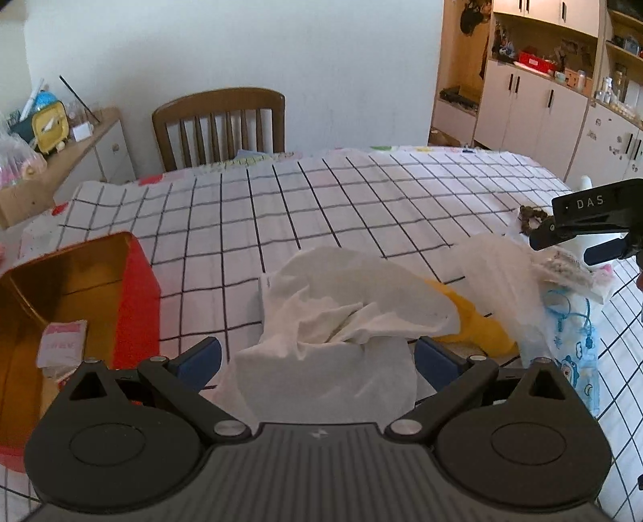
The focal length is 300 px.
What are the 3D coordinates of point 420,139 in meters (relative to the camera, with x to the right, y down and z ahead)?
(0.477, -0.604, 1.276)

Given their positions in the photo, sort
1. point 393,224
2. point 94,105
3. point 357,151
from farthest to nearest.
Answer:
point 94,105 > point 357,151 > point 393,224

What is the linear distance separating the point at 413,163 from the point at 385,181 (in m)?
0.093

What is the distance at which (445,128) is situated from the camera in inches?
102.48

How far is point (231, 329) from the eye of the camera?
22.5cm

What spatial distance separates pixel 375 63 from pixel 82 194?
1.102m

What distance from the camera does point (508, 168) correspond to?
0.476m

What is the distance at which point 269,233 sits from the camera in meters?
0.312

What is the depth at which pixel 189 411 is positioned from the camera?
2.50 inches

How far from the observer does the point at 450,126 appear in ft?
8.275

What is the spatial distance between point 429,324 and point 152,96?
109.4cm

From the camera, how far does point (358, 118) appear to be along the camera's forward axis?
1123 mm

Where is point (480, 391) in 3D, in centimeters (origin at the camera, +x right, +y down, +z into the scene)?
(4.7, 3.6, 7.4)

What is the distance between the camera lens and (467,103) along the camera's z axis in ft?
7.346

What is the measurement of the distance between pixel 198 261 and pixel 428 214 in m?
0.265

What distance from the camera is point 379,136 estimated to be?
1208 millimetres

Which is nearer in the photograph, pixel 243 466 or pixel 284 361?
pixel 243 466

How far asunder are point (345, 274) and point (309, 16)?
1052 mm

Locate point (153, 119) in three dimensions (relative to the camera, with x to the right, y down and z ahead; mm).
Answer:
(-544, -487, 795)

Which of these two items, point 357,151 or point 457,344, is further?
point 357,151

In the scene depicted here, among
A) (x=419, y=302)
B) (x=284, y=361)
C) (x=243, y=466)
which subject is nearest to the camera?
(x=243, y=466)

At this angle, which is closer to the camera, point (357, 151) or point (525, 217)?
point (525, 217)

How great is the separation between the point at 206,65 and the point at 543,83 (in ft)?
7.092
